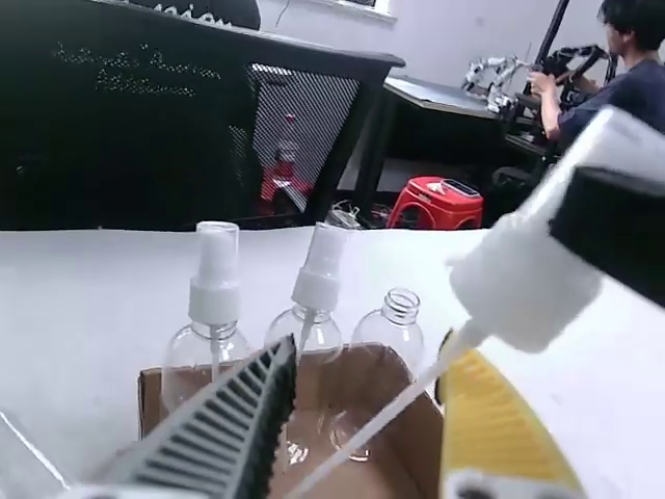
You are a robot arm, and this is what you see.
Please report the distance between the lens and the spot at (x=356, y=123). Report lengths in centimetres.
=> About 74.3 centimetres from the camera.
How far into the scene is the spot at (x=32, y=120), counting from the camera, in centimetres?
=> I'd say 60.3 centimetres.
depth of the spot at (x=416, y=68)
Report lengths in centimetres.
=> About 259.0 centimetres.
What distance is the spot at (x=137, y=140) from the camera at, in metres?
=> The spot at (x=137, y=140) sits about 0.658 metres away.
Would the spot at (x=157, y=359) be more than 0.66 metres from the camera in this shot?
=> No.
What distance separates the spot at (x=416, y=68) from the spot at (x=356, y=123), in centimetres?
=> Approximately 205.7 centimetres.
